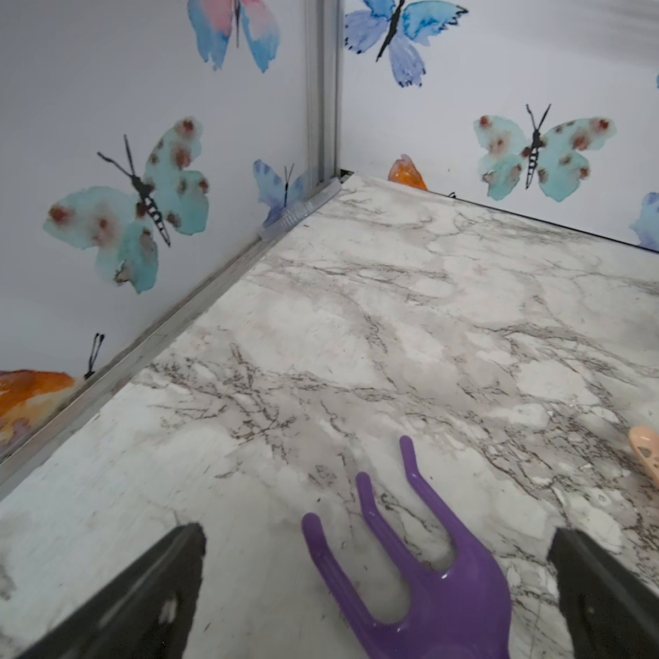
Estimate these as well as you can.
Are my finger tips less than 0.05 m off from the purple hand rake @ (420, 594)? Reply YES or NO.

NO

